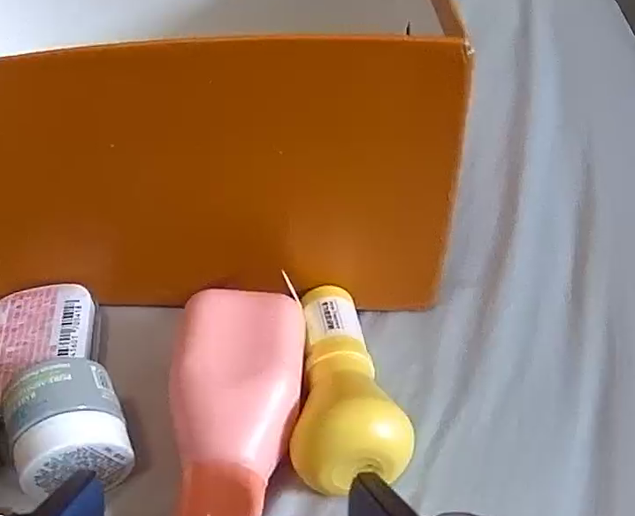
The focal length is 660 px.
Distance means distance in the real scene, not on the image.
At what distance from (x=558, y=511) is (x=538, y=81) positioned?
29.4cm

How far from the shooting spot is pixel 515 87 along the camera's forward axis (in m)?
0.403

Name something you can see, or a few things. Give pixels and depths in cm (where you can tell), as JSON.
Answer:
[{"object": "pink bottle", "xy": [234, 404], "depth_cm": 19.0}, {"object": "yellow bottle", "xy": [348, 412], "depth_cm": 19.1}, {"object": "empty orange box", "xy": [115, 173], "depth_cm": 21.7}, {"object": "grey-white jar", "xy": [66, 430], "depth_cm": 18.4}, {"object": "pink-labelled tin", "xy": [35, 342]}]

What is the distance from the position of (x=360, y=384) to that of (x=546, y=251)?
0.135m

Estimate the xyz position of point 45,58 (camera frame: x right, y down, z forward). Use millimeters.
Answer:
(-81, -63, 185)

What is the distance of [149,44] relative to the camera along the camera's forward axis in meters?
0.184

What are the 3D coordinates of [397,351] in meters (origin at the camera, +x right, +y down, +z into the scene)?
(0.031, 0.035, 0.250)

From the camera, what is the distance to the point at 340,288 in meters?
0.252

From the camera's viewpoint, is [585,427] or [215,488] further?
[585,427]

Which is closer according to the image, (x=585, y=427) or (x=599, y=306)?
(x=585, y=427)

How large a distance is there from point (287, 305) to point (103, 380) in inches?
2.54

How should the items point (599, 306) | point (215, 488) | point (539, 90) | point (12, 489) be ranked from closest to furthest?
point (215, 488)
point (12, 489)
point (599, 306)
point (539, 90)

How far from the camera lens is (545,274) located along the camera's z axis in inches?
11.09

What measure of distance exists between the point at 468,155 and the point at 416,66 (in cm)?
16.2

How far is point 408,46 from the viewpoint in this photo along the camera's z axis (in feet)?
0.606

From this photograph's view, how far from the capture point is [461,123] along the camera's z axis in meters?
0.204

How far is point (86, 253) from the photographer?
0.244 m

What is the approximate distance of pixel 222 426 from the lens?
0.187 m
